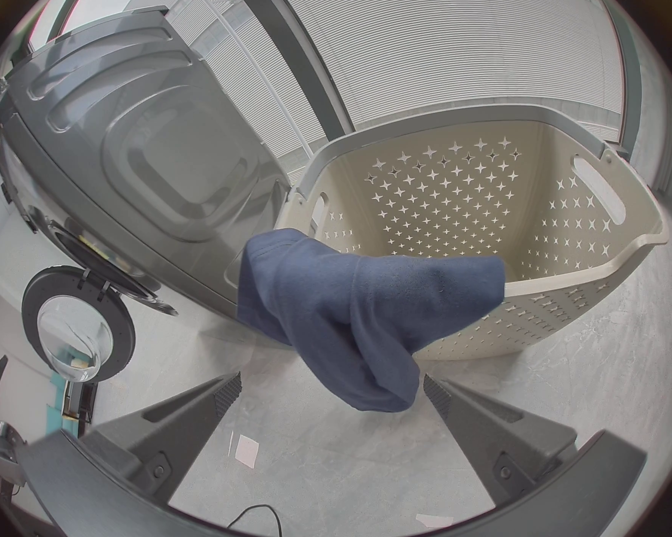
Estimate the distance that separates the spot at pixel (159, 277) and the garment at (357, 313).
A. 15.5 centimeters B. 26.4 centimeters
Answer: B
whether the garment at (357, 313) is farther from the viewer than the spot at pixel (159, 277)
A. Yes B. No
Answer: B
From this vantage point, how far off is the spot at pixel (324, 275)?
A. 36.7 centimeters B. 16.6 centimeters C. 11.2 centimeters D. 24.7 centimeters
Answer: C
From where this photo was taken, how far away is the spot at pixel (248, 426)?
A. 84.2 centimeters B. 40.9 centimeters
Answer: B
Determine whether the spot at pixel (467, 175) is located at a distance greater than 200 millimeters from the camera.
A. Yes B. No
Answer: A
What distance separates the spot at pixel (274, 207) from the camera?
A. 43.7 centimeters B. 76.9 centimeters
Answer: A
